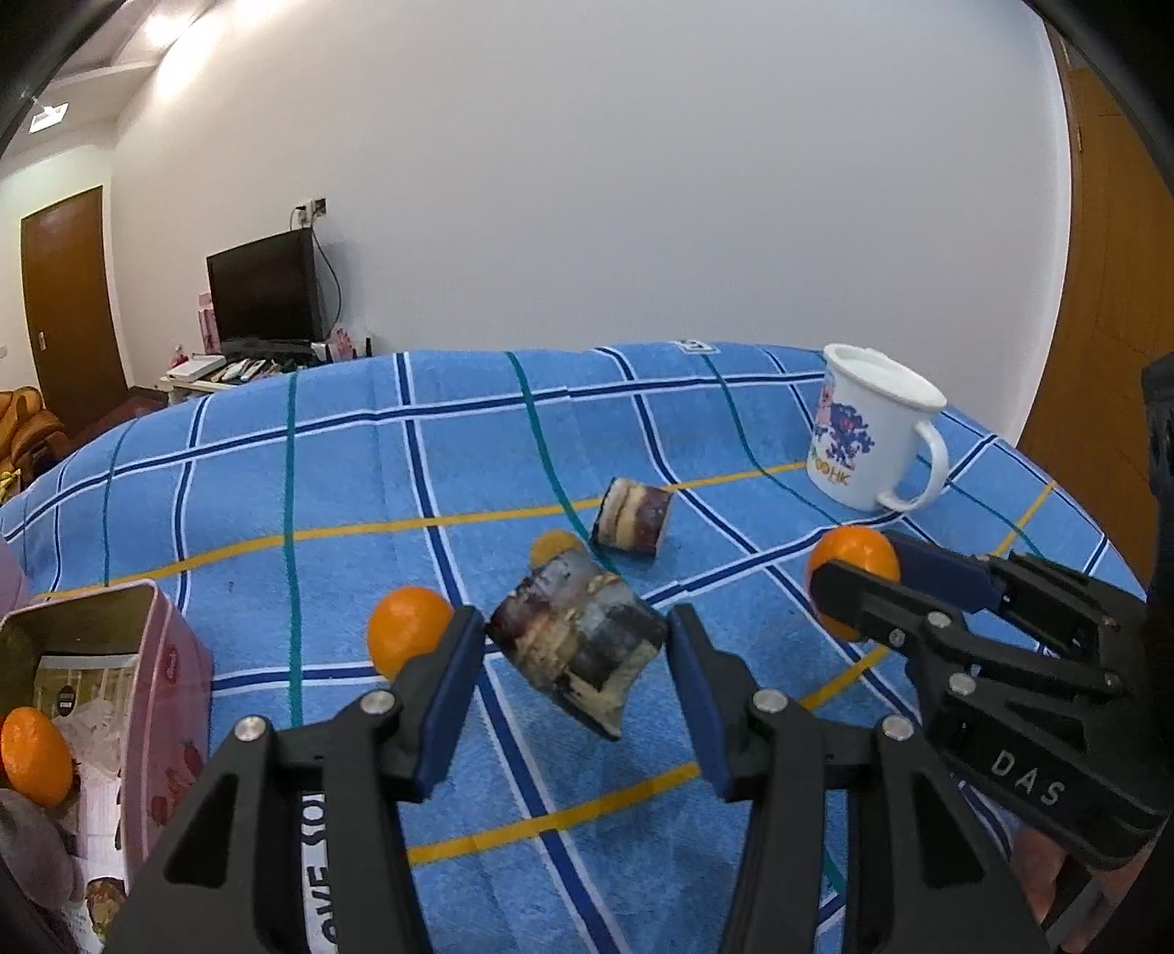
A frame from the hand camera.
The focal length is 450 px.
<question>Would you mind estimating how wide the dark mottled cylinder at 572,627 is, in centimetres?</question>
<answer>3.7 cm.</answer>
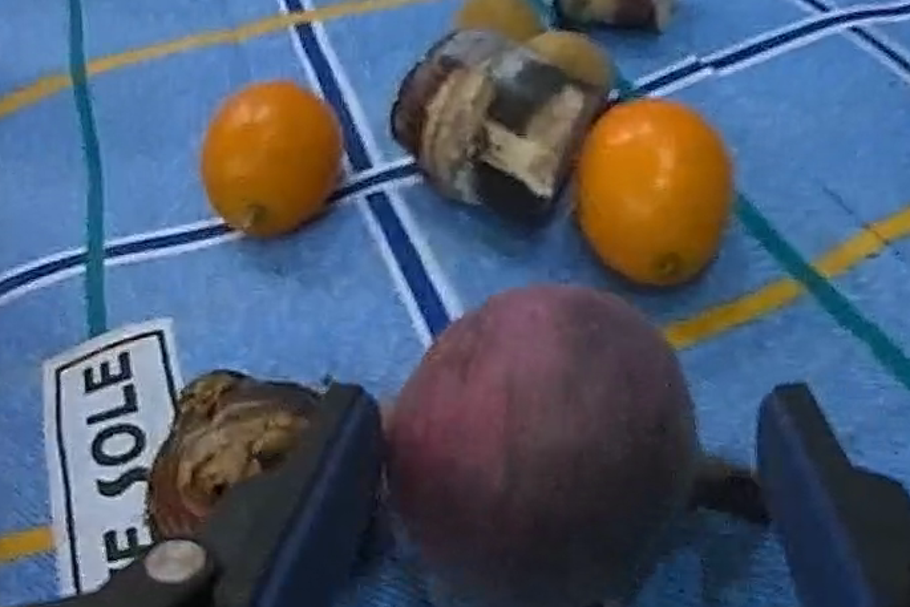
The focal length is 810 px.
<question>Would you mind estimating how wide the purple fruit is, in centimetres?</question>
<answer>4.1 cm.</answer>
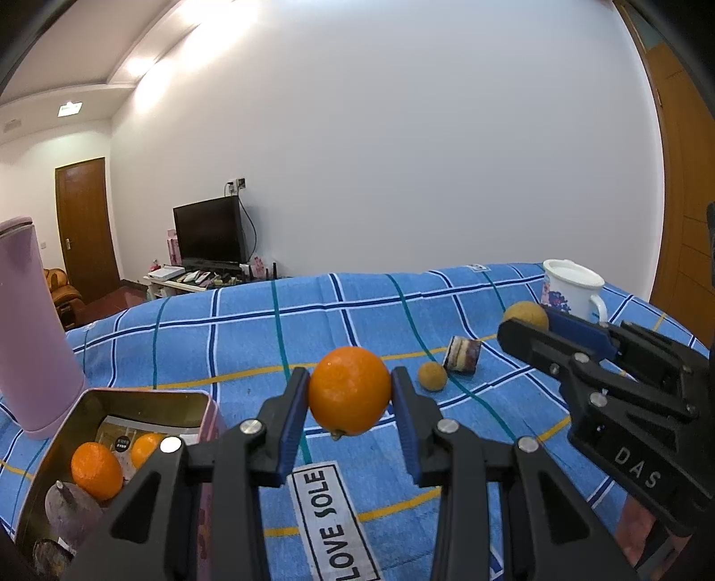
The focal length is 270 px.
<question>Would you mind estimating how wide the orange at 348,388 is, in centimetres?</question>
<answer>3.4 cm.</answer>
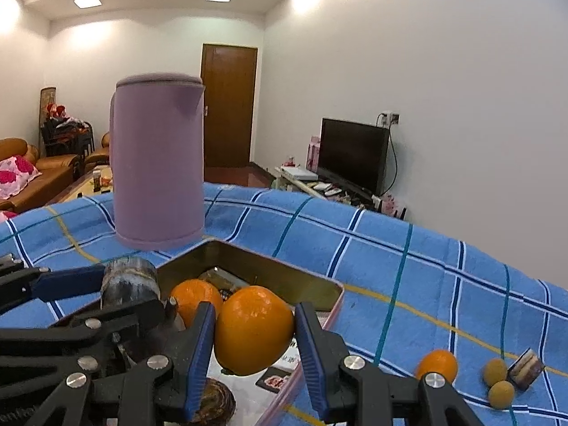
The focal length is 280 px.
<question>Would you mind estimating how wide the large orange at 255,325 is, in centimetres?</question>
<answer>3.1 cm.</answer>
